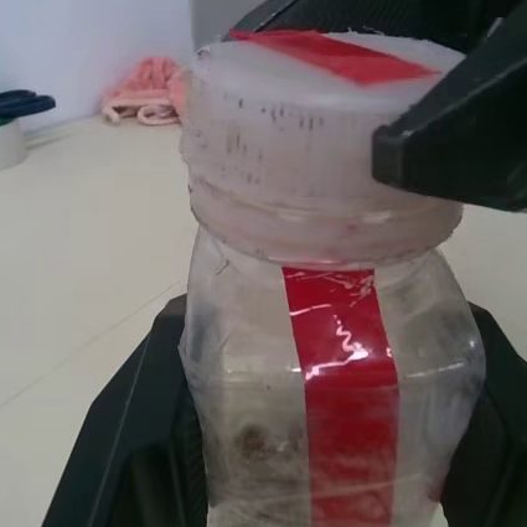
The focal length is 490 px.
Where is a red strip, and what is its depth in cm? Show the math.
Location: (347, 363)
Edges: (307, 413), (398, 403)
Size in the image = √((398 − 307)² + (413 − 403)²) = 92 px
Actual size ≈ 1.1 cm
Depth = focal length × actual size ÷ size in the image = 490 × 1.1 ÷ 92 = 5.9 cm
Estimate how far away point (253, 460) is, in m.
0.064
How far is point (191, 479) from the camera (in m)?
0.063
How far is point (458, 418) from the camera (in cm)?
6.3
